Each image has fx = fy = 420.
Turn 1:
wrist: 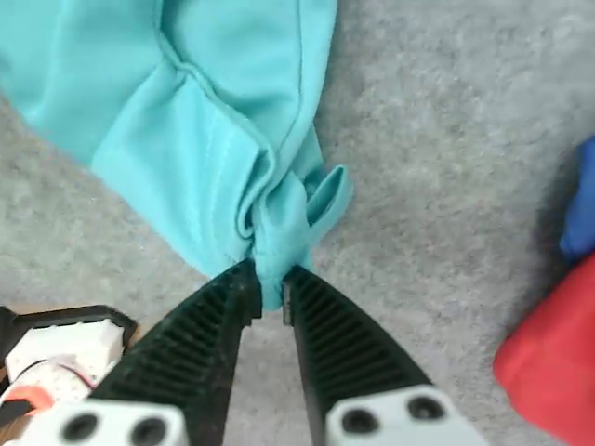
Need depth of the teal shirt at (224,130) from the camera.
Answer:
~12.4 centimeters.
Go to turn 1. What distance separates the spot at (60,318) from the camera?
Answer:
~20.2 centimeters.
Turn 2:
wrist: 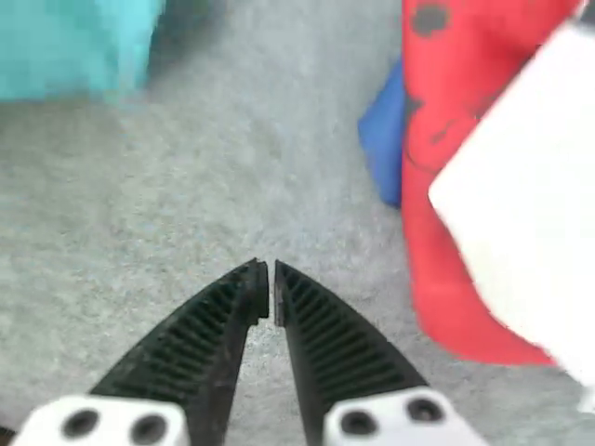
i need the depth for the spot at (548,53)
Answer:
~11.1 centimeters.
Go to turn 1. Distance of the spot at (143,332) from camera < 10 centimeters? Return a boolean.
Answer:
False
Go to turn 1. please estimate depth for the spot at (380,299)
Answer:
~17.6 centimeters.
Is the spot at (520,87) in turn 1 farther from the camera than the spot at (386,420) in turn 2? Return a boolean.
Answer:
True
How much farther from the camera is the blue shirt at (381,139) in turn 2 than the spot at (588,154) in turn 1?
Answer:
3.0 centimeters.
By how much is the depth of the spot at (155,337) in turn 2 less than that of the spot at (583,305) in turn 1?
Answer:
3.1 centimeters.
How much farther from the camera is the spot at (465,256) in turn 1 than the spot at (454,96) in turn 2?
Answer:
3.0 centimeters.
